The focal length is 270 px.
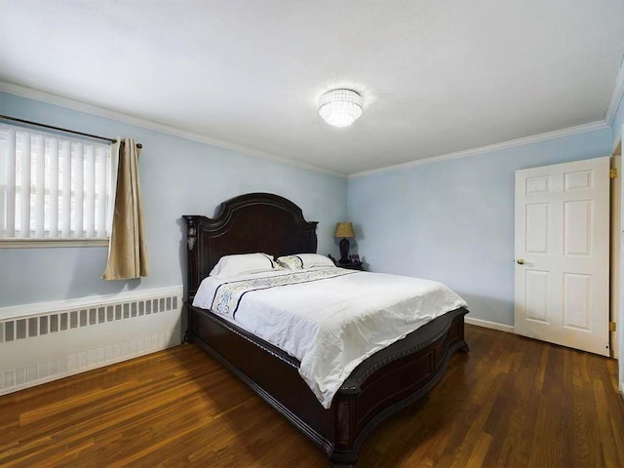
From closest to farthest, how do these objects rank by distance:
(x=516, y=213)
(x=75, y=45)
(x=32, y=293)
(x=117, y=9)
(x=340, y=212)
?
1. (x=117, y=9)
2. (x=75, y=45)
3. (x=32, y=293)
4. (x=516, y=213)
5. (x=340, y=212)

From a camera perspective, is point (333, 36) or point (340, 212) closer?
point (333, 36)

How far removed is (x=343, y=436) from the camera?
1381 mm

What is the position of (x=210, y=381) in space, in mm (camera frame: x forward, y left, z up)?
(2195, 833, -1207)

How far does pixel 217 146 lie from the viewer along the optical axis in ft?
10.7

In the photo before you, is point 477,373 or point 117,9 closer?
point 117,9

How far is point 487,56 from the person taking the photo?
5.54 feet

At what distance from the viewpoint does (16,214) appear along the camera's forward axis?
2082mm

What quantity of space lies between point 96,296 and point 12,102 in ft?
5.48

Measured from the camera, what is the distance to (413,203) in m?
4.09

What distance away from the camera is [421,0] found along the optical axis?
1289mm

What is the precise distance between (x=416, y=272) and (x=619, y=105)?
8.70 ft

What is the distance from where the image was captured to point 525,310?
3045mm

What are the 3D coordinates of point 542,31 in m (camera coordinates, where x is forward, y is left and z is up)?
(1.49, -1.27, 1.12)

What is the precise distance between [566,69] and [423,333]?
2.08 meters

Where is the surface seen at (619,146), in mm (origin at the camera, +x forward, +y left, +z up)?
(2416, -2766, 785)

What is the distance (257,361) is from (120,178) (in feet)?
6.72

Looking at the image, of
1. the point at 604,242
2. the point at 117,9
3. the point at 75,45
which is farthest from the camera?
the point at 604,242

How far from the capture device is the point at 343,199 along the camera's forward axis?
16.3 ft

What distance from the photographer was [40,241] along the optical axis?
7.13ft

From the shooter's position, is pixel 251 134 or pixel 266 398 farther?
pixel 251 134

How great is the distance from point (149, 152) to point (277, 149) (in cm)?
148

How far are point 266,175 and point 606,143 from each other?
148 inches
